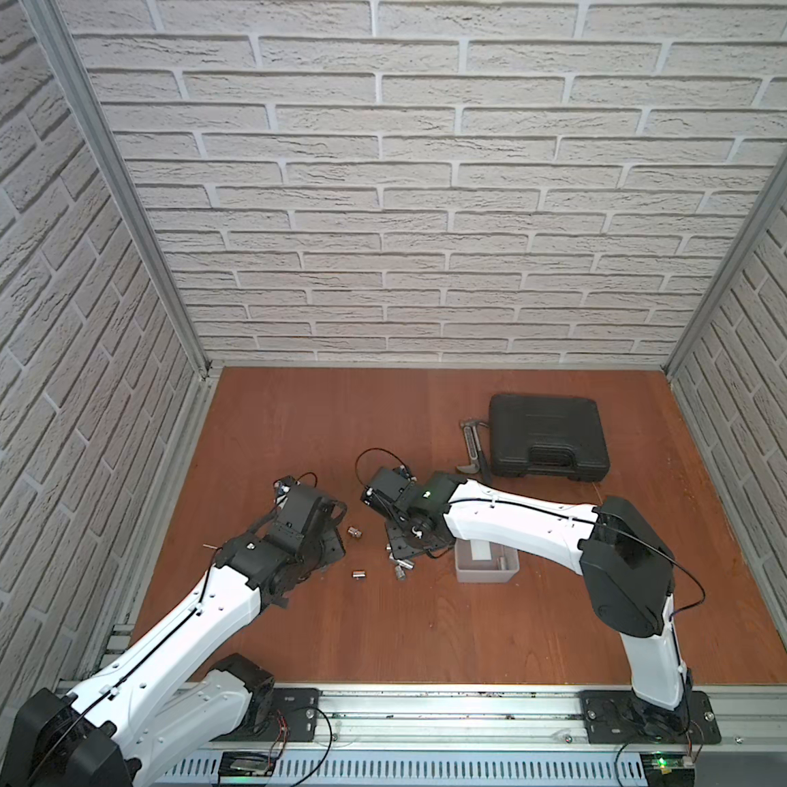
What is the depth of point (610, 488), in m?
1.020
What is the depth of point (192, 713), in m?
0.559
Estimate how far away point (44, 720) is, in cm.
40.1
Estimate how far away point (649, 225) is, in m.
0.982
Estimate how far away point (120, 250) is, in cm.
93.5
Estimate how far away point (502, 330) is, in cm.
119.4
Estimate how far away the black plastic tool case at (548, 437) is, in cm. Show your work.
Edge pixels: (489, 433), (606, 441)
True size ~ 24.1 cm
Apparent size = sqrt((606 - 489)**2 + (441 - 433)**2) = 117 px
Focal length ~ 490 px
Distance from the camera = focal length * true size / apparent size = 490 * 24.1 / 117 = 100.9 cm
